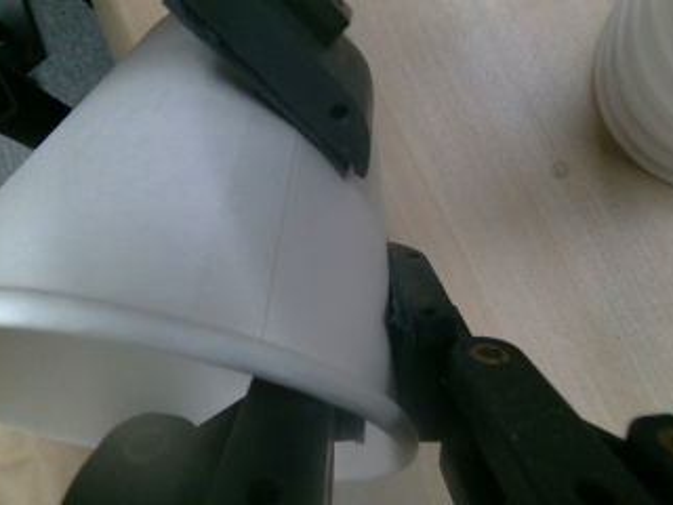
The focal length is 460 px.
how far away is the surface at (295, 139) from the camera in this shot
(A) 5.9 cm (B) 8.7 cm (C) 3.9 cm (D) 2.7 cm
B

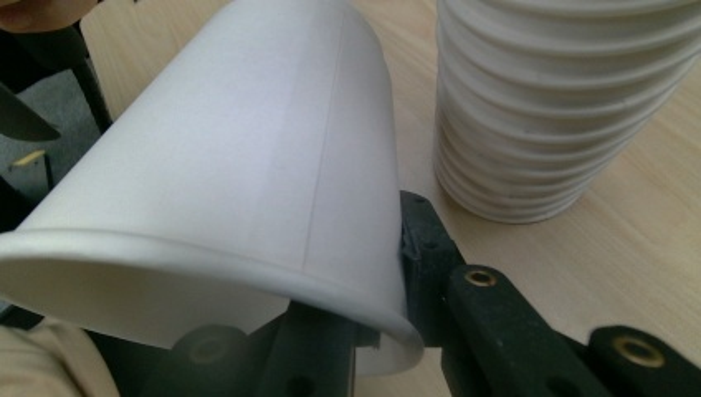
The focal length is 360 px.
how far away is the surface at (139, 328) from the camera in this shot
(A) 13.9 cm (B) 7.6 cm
A

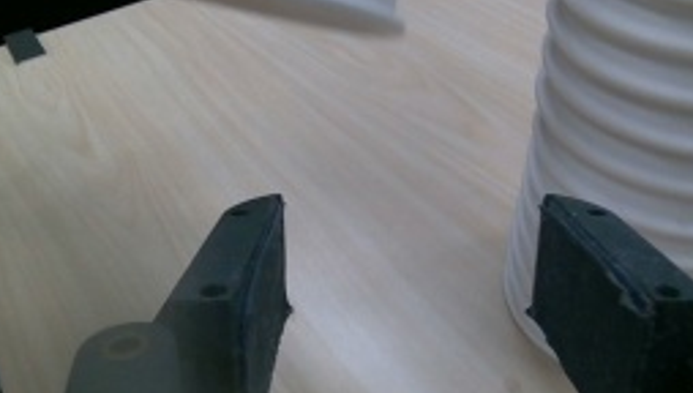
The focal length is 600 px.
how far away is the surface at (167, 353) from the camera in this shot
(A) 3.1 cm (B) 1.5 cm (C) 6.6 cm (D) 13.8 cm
C

